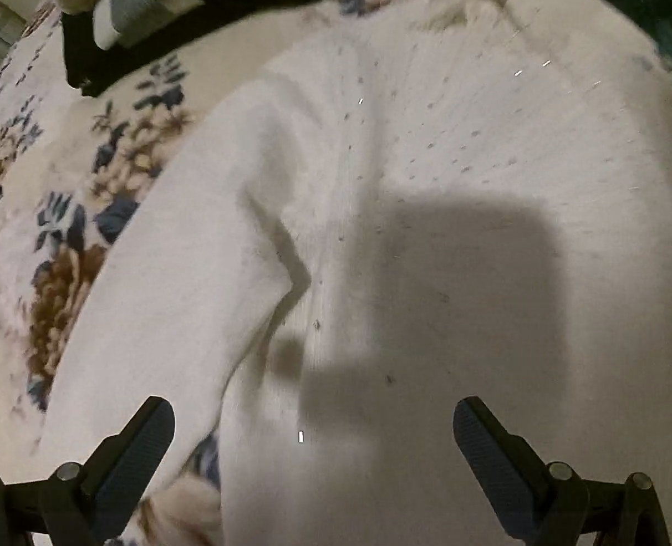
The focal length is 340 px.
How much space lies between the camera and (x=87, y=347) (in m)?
0.194

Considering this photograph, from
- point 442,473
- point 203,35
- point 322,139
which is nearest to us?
point 442,473

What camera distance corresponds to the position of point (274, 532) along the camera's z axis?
0.488 ft

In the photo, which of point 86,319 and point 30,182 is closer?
point 86,319

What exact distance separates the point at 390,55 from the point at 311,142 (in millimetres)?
98

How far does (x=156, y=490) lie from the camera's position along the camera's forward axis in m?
0.168

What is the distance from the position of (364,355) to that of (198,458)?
0.388ft

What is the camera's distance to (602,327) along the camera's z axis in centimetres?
14.6

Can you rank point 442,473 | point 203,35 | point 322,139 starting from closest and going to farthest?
point 442,473 < point 322,139 < point 203,35

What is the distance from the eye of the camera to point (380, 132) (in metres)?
0.195

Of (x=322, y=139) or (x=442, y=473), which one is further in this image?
(x=322, y=139)

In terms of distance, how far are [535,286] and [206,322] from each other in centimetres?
18.1

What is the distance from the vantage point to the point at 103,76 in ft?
0.855

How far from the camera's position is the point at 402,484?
0.147 metres

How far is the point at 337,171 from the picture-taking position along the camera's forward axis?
191 mm

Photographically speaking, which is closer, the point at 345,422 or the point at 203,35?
the point at 345,422

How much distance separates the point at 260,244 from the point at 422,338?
9.7 centimetres

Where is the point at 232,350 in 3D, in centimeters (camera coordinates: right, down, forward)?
(-5.5, 4.1, 17.3)

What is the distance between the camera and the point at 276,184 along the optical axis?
0.626 ft

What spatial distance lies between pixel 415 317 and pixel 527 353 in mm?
65

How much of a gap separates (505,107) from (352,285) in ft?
0.512

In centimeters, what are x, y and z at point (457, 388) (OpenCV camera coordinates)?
(6.2, 5.7, 15.6)

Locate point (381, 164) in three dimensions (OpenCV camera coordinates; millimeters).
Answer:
(27, -63, 190)
